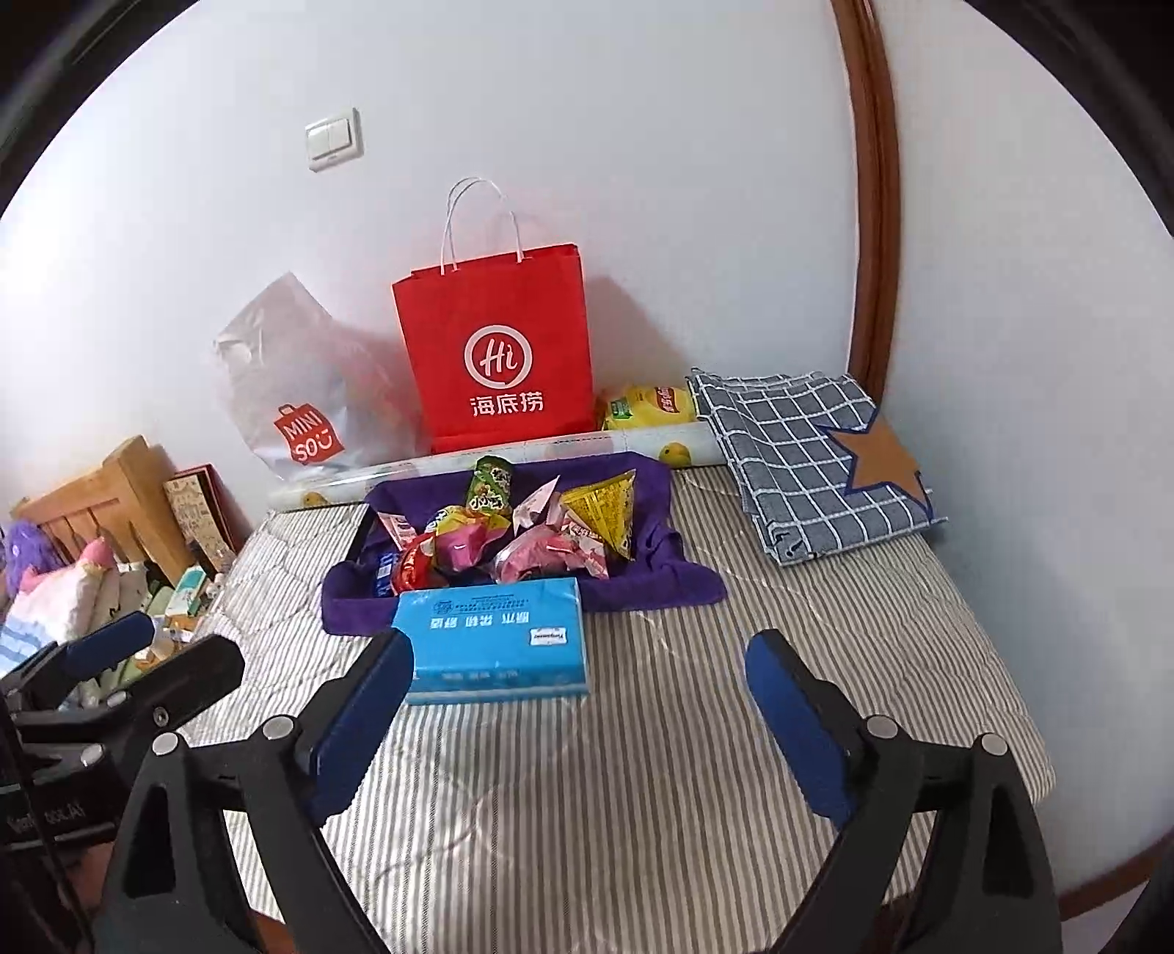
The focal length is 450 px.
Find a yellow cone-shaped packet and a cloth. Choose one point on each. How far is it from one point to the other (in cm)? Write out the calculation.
Yellow cone-shaped packet: at (601, 505), depth ≈ 42.4 cm
Cloth: at (658, 577), depth ≈ 38.9 cm
Offset across the image ≈ 8.0 cm
Depth offset = 42.4 - 38.9 = 3.5 cm
Distance = sqrt(offset across the image^2 + depth offset^2) = sqrt(8.0^2 + 3.5^2) = 8.7 cm
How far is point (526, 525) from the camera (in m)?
0.473
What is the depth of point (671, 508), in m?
0.519
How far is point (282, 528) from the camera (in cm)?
55.2
